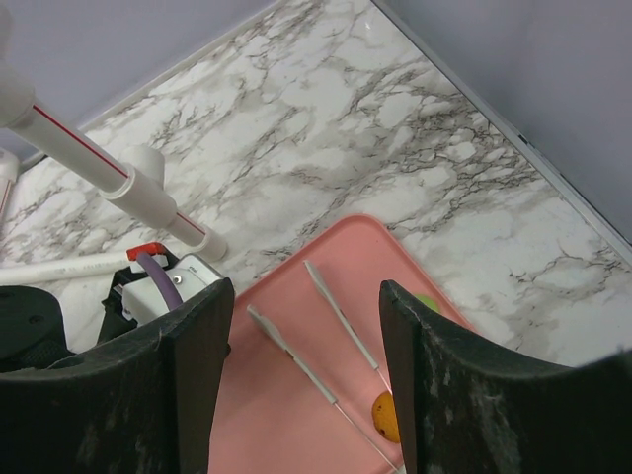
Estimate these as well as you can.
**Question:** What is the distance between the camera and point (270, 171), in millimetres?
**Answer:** It's roughly 482 mm from the lens.

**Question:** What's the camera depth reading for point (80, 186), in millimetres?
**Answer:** Looks like 561 mm.

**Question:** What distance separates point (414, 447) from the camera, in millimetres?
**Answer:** Somewhere near 93 mm.

